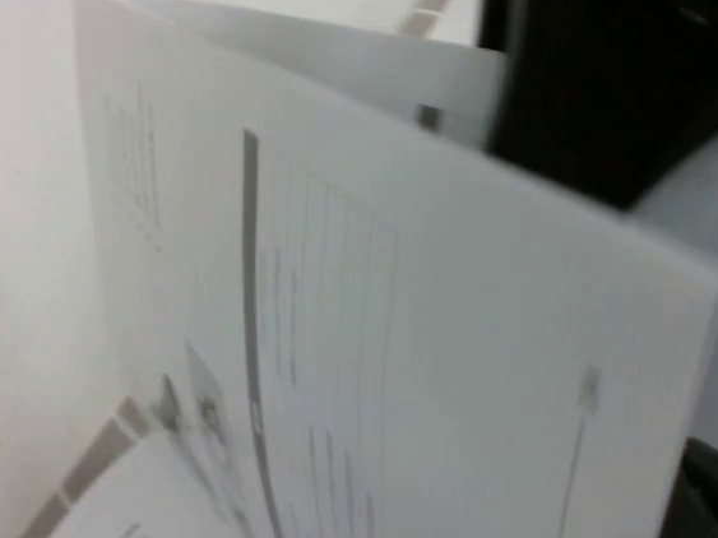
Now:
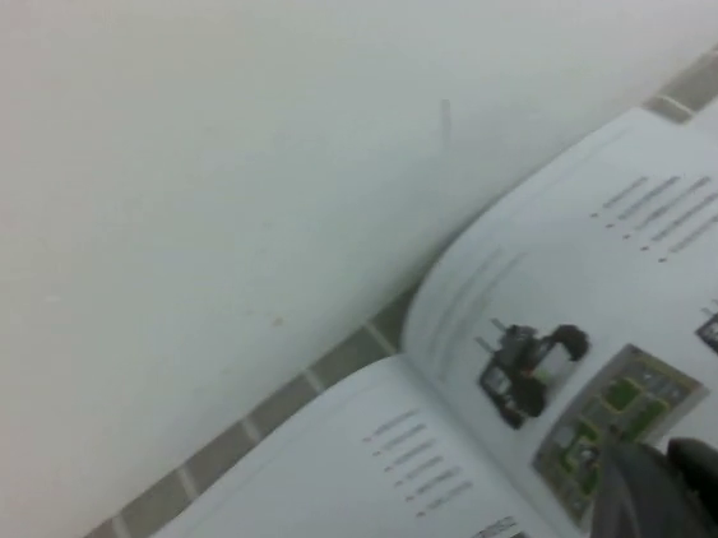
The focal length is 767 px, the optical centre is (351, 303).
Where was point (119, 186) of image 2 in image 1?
out of view
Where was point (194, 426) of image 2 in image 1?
out of view
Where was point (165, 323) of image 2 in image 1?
out of view
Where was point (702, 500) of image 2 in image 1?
on the gripper
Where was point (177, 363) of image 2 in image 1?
out of view
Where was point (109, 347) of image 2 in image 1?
out of view
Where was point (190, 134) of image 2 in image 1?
out of view
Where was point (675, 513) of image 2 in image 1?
on the gripper
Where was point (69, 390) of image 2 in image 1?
out of view
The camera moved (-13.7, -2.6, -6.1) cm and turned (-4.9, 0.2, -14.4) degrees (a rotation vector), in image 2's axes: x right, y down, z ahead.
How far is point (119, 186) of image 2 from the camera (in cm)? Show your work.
Same point in image 1: out of view, so can't triangulate
Estimated depth ≈ 31.8 cm
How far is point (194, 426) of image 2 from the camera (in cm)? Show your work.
Same point in image 1: out of view, so can't triangulate
Estimated depth ≈ 45.1 cm
